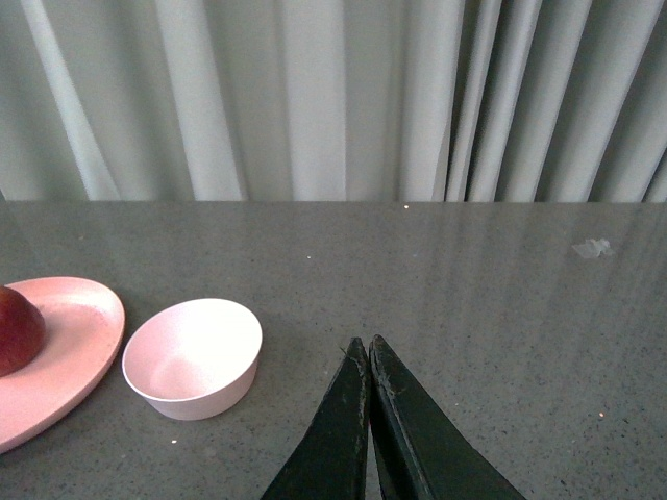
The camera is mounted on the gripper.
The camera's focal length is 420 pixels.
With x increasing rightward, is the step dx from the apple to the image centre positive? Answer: yes
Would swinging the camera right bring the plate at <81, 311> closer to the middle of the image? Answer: no
